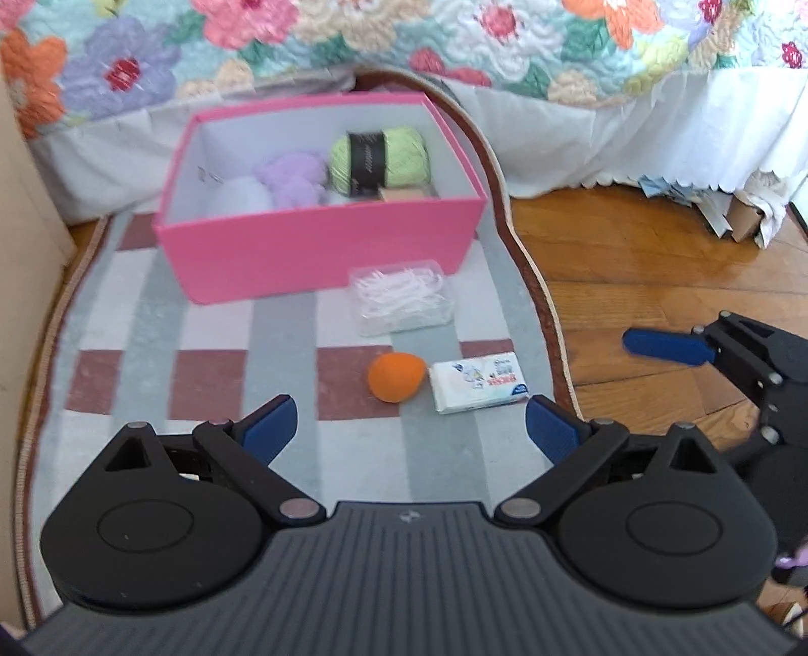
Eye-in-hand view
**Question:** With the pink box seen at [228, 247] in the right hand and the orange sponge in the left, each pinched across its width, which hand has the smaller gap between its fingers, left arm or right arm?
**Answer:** Left arm

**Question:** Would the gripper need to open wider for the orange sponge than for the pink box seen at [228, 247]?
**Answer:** No

